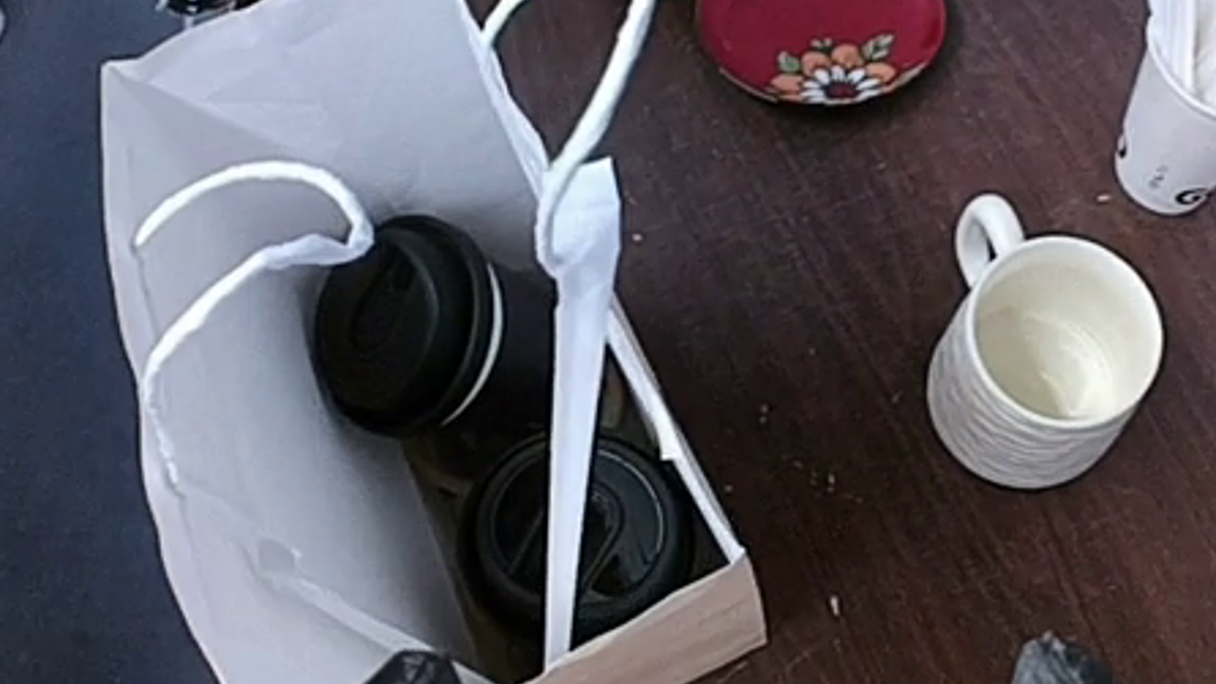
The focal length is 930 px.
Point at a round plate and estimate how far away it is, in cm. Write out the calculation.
Pixel: (813, 12)
Edge pixels: (696, 14), (944, 14)
Apparent span = 944 - 696 = 248 px
Actual span ~ 15.5 cm
Depth = focal length * actual span / apparent span = 930 * 15.5 / 248 = 58.1 cm
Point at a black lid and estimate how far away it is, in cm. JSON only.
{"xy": [402, 317], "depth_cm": 33.2}
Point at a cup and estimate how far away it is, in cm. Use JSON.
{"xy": [1051, 350], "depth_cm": 43.5}
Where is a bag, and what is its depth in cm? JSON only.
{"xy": [336, 107], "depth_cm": 29.0}
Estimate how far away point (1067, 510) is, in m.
0.415
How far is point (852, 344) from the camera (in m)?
0.470
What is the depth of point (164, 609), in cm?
40.4
